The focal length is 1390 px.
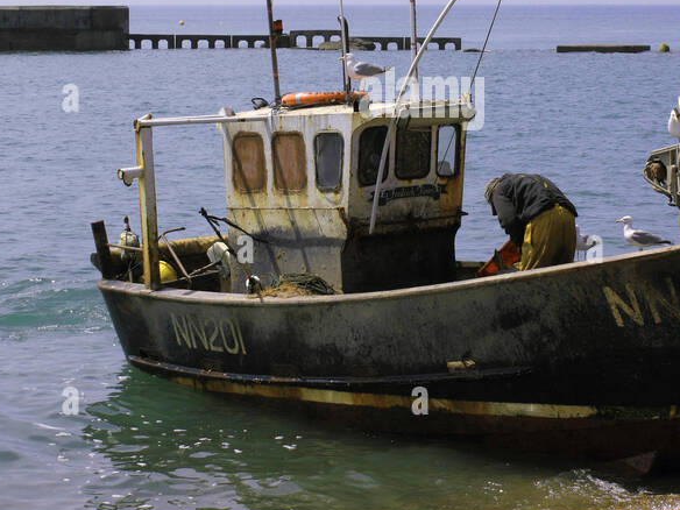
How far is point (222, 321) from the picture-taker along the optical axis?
12320 mm

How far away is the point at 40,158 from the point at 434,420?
93.1ft

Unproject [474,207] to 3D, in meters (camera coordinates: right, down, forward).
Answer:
(2.33, -0.82, 24.02)

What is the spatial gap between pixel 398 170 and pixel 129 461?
334cm

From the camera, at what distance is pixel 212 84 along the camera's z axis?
228 feet

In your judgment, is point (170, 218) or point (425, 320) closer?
point (425, 320)

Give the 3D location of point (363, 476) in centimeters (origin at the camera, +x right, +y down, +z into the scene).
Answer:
(19, 172, 1097)

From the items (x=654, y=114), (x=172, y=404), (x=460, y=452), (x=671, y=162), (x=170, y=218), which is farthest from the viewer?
(x=654, y=114)

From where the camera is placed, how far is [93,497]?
11.2m

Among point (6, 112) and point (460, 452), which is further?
point (6, 112)

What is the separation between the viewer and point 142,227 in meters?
12.7

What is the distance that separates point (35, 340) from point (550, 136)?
2552cm

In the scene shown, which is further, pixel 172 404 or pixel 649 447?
pixel 172 404

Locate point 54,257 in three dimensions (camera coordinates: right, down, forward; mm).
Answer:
(-4444, 32, 22015)

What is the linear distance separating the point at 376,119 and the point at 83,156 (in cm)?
2760

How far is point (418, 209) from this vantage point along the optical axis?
12.0 m

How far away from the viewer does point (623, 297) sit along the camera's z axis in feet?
31.5

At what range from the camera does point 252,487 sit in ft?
36.4

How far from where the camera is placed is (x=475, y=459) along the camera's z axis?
11.0m

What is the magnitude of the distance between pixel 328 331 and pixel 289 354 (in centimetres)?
65

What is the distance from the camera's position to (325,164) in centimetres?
1176

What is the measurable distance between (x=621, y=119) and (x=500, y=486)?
36691mm

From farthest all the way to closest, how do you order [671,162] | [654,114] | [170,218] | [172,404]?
[654,114], [170,218], [172,404], [671,162]
